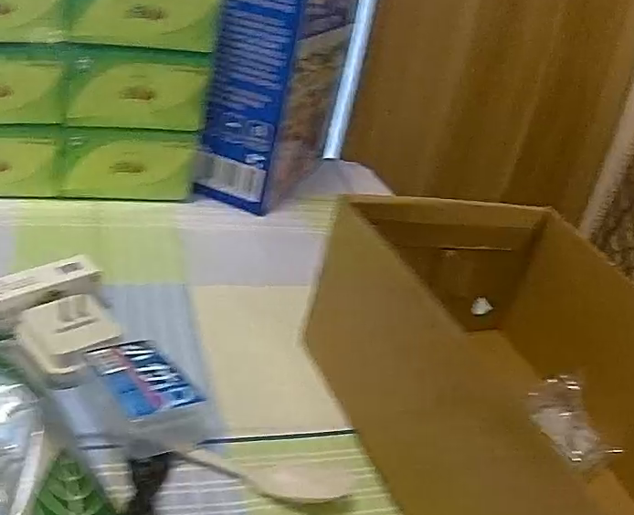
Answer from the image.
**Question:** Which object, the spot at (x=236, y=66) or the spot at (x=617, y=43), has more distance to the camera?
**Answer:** the spot at (x=617, y=43)

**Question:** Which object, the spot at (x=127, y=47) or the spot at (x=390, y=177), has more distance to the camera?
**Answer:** the spot at (x=390, y=177)

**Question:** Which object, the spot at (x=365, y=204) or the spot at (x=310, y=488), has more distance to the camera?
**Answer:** the spot at (x=365, y=204)

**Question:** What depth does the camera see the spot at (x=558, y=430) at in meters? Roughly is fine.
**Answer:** 0.49 meters

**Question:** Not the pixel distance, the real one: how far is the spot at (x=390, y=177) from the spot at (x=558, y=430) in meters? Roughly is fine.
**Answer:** 0.51 meters

